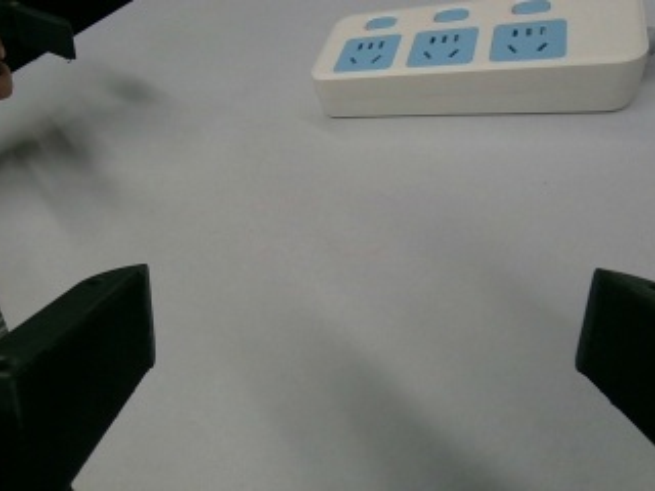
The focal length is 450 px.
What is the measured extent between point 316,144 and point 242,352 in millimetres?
133

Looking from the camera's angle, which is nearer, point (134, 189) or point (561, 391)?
point (561, 391)

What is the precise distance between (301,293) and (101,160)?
213 millimetres

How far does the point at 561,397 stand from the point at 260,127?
22.8 cm

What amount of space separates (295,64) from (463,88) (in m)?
0.144

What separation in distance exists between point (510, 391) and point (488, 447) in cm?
2.1

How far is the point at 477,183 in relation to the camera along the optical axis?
216 millimetres

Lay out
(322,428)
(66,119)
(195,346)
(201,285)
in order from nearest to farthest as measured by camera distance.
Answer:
(322,428) → (195,346) → (201,285) → (66,119)

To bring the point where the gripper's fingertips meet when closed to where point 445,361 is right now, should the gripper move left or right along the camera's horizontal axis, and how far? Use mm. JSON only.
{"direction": "right", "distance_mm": 38}

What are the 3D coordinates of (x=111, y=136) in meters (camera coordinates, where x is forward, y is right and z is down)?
(0.342, -0.168, -0.085)

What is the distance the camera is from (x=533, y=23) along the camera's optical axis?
0.231 meters

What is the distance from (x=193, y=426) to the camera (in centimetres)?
18.3

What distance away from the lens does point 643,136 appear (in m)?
0.206

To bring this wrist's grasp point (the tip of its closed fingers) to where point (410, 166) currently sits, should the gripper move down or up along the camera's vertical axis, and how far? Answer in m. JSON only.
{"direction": "up", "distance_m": 0.048}

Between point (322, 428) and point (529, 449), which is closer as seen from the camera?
point (529, 449)

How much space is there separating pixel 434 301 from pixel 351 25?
19.0 centimetres

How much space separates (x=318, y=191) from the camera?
243mm

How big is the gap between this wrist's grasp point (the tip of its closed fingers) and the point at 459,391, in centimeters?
8.0

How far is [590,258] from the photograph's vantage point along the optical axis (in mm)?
179

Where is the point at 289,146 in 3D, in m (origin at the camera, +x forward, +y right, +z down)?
(0.273, -0.023, -0.061)

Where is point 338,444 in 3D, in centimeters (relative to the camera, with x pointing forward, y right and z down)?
(16.4, 0.4, 7.4)

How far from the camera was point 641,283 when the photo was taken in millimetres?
83

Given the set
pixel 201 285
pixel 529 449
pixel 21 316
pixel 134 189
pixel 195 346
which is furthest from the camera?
pixel 134 189

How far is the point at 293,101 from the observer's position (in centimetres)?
30.0

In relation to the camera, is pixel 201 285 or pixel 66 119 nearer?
pixel 201 285

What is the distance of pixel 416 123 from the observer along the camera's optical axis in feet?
0.833

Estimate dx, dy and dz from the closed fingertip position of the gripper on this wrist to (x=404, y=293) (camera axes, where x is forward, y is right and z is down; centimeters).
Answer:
(8.0, 2.6, 1.4)
